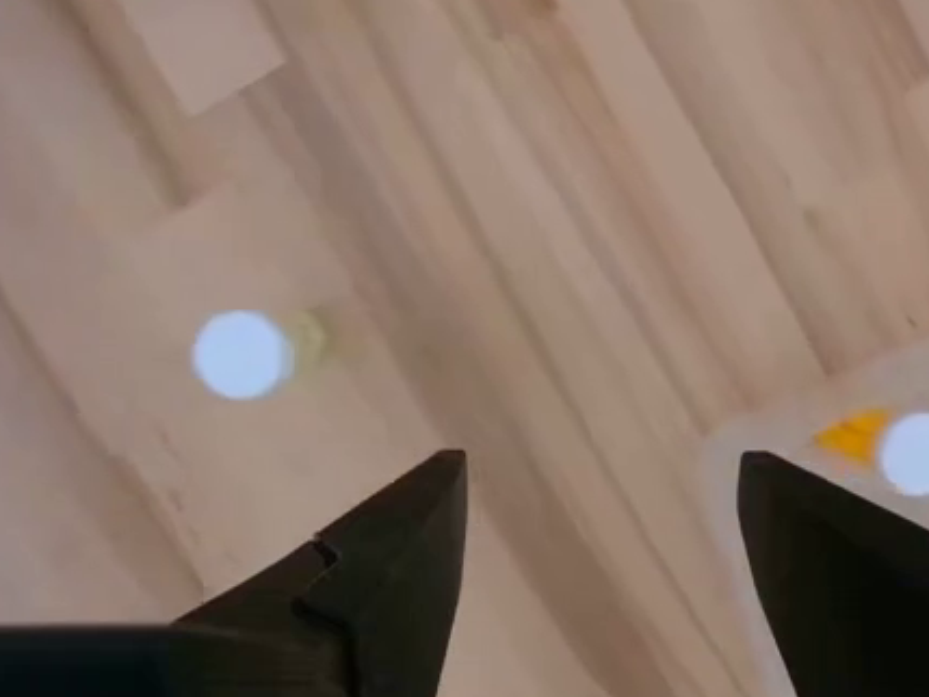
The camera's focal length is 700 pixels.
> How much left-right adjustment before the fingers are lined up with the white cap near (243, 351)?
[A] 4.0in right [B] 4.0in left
B
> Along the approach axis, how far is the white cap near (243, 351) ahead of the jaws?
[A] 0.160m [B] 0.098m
B
